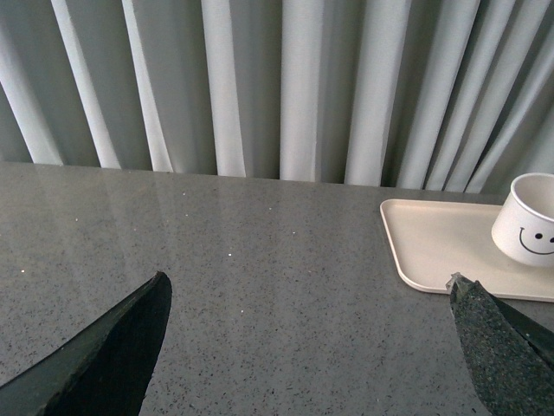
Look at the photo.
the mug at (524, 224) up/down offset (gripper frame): down by 0.141 meters
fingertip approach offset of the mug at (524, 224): 0.260 meters
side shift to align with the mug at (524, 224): right by 0.280 meters
